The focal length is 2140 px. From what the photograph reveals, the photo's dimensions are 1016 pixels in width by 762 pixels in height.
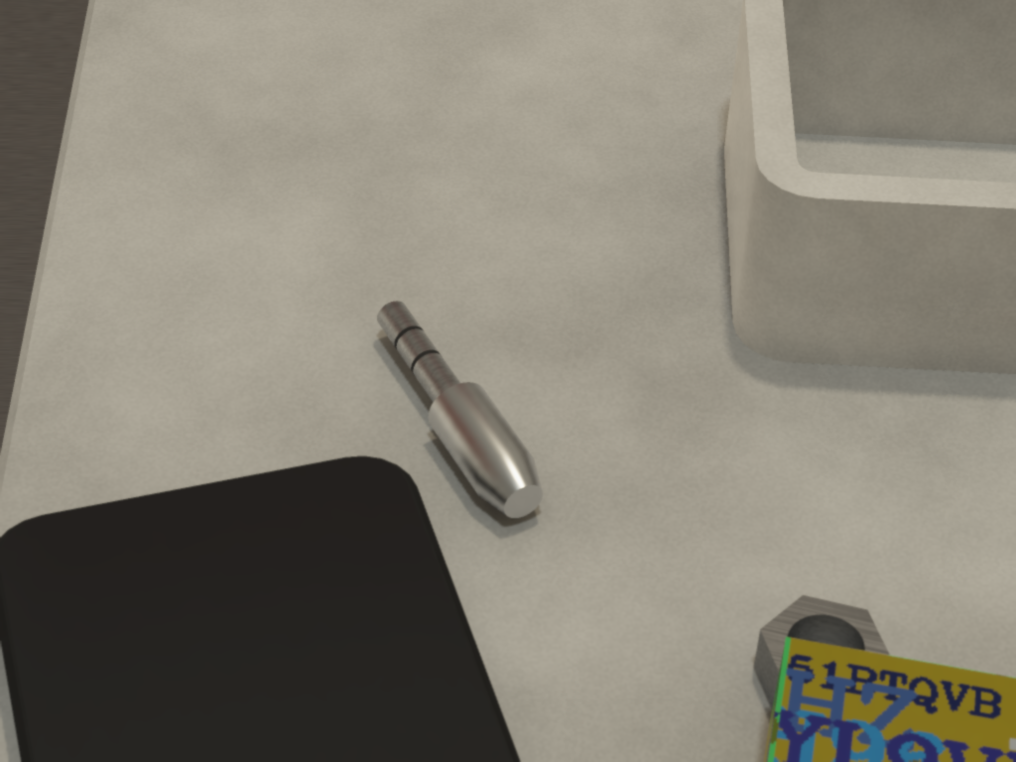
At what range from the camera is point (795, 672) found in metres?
0.332

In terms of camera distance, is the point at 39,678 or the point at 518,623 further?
the point at 518,623

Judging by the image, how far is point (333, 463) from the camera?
1.264 feet

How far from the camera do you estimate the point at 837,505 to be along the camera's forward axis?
393 millimetres

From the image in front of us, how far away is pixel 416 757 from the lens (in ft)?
1.111

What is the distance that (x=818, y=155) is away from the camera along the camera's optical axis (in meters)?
0.465

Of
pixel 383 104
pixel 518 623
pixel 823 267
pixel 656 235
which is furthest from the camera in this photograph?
pixel 383 104

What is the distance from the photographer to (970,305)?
0.409 m

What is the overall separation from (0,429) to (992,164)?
1.301 metres

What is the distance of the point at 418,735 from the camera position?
0.342 m

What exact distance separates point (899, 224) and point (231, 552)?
5.37 inches

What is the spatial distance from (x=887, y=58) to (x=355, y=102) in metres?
0.117

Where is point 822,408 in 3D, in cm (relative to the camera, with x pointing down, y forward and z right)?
(0.5, 41.2, 6.0)

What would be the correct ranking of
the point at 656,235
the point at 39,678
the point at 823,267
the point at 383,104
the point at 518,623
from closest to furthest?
the point at 39,678 → the point at 518,623 → the point at 823,267 → the point at 656,235 → the point at 383,104

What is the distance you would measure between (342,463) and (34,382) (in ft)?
0.221

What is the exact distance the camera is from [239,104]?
1.565 ft

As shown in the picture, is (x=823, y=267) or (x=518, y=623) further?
(x=823, y=267)

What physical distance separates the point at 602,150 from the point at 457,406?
0.326 ft

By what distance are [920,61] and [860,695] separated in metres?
0.176

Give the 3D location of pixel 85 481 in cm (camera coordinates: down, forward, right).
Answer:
(1.8, 39.1, -7.7)

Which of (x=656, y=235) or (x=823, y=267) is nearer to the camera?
(x=823, y=267)

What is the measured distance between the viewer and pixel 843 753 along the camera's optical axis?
320 mm

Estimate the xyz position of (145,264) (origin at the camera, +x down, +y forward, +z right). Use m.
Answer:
(-0.024, 0.436, -0.074)
